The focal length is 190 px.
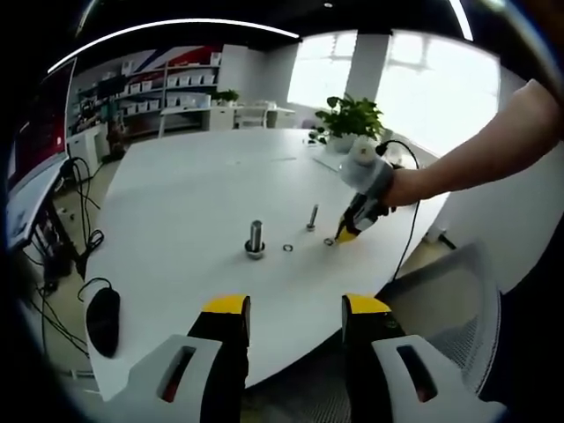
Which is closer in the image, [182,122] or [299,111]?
[299,111]

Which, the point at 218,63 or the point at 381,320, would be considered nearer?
the point at 381,320

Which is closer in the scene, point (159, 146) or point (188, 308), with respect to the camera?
point (188, 308)

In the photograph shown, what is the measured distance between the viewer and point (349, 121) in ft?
3.02

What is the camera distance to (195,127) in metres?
4.12

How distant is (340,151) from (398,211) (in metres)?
0.60

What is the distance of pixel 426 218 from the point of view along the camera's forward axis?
0.56m

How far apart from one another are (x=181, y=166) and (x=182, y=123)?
495.9 cm

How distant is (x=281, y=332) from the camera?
213 mm

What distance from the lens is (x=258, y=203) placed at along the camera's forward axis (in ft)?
1.48

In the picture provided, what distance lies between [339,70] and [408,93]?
1460mm

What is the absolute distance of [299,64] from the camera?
329.8 centimetres

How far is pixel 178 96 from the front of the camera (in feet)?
11.60

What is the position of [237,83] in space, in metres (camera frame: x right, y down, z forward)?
(-1.595, -3.703, 4.145)

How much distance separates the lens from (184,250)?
0.29 m

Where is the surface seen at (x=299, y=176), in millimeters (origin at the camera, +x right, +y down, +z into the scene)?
(18, -127, 620)

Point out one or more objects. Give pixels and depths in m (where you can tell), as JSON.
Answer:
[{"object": "thin stud", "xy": [313, 219], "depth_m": 0.387}, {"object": "potted plant", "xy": [352, 119], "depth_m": 0.913}, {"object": "black mouse", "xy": [100, 322]}]

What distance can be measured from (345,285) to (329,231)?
0.14 metres
